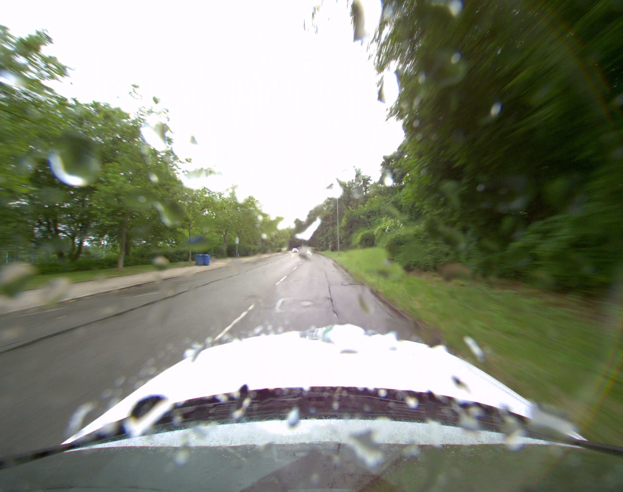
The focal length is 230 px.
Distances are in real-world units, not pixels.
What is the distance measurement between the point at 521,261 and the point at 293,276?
29.7 feet

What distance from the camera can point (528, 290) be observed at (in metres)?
4.82

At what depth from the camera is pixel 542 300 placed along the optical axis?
13.8ft

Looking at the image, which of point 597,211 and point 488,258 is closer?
point 597,211

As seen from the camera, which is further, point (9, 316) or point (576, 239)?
point (9, 316)

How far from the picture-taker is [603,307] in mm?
3587

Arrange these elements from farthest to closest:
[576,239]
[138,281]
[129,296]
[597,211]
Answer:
[138,281]
[129,296]
[576,239]
[597,211]

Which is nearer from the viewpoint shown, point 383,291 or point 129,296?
point 383,291

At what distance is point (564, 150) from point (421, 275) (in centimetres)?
584

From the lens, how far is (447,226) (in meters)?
10.5

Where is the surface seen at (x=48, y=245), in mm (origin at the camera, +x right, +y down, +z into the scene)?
(-17881, 55, 15566)

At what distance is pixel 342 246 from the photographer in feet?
156

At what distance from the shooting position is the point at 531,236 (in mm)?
3862

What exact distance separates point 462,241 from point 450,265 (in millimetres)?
1067

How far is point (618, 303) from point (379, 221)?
35.8 meters

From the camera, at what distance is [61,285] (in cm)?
1089

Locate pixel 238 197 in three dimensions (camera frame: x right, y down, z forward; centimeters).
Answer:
(-1125, -674, 3396)

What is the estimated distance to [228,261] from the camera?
2880cm

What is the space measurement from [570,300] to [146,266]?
2500 cm

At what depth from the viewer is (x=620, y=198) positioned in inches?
113

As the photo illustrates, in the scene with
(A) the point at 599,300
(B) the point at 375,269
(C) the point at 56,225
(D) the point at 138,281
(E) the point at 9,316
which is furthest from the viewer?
(C) the point at 56,225

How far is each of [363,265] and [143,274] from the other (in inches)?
568

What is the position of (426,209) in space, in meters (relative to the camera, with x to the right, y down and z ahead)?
(3.63, -1.13, 7.64)
